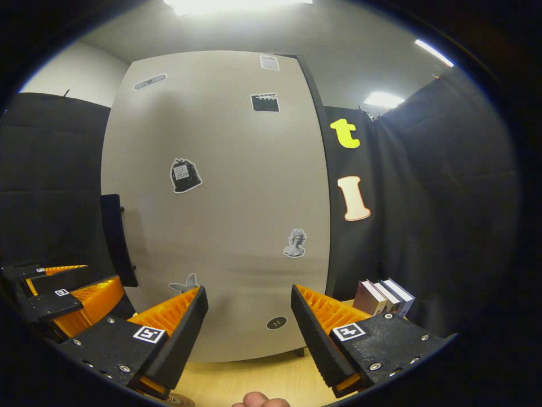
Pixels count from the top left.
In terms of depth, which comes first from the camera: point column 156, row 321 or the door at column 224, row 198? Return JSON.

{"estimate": "point column 156, row 321"}

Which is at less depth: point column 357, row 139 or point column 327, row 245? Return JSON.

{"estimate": "point column 327, row 245"}

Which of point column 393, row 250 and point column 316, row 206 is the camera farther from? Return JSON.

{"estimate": "point column 393, row 250"}

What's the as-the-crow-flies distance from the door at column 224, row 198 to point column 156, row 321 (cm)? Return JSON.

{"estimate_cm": 21.0}

